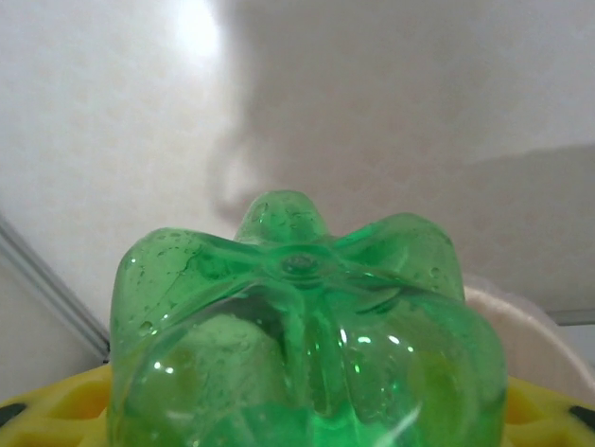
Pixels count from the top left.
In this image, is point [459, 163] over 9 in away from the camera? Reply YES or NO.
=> YES
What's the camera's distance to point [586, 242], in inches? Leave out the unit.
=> 20.4
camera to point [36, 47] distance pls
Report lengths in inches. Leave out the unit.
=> 18.3
